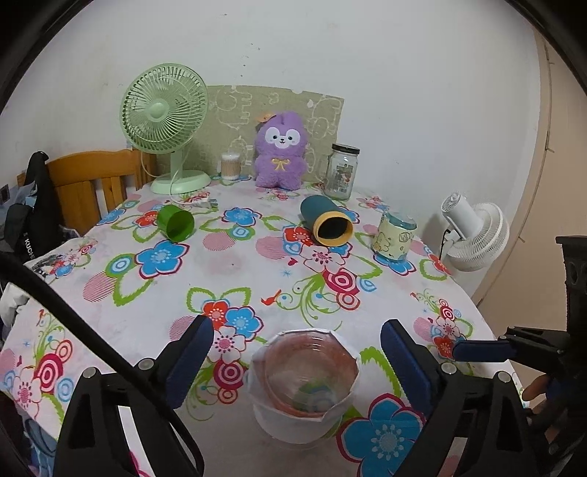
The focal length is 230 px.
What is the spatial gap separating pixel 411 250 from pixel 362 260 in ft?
0.460

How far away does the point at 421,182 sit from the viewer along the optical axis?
70.9cm

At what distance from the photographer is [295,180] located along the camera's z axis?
57.8 centimetres

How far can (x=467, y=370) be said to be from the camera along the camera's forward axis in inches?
7.21

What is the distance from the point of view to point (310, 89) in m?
0.522

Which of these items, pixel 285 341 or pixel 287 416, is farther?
pixel 285 341

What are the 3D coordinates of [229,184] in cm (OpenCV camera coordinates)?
(-18.3, -19.9, 58.4)

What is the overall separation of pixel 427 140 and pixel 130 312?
0.901 m

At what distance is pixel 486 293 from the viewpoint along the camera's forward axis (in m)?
0.929

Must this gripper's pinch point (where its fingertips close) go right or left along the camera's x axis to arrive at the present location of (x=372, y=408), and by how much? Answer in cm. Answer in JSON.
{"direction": "right", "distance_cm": 6.7}

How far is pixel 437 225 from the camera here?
815 mm

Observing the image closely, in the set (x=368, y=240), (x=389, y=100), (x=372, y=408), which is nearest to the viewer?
(x=372, y=408)

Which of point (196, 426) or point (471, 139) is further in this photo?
point (471, 139)

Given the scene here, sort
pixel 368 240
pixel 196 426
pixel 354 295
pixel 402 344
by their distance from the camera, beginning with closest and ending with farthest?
pixel 402 344 → pixel 196 426 → pixel 354 295 → pixel 368 240

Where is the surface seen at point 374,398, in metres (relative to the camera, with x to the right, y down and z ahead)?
(0.071, 0.128, 0.166)

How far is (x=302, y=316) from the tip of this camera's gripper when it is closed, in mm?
116

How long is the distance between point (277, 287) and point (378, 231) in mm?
201

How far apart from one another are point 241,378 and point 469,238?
809 mm

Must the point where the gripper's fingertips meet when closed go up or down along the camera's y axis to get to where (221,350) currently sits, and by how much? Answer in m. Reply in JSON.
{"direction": "down", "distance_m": 0.054}

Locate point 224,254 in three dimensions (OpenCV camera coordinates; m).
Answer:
(-0.102, -0.002, 0.314)

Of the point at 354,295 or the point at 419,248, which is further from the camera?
the point at 419,248

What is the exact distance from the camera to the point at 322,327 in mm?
230

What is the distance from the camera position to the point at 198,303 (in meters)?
0.233

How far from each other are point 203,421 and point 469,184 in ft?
3.559

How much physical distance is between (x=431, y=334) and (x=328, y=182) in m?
0.444

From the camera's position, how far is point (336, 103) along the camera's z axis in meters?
0.551

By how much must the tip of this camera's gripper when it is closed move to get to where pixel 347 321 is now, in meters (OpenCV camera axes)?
(0.059, 0.038, 0.111)
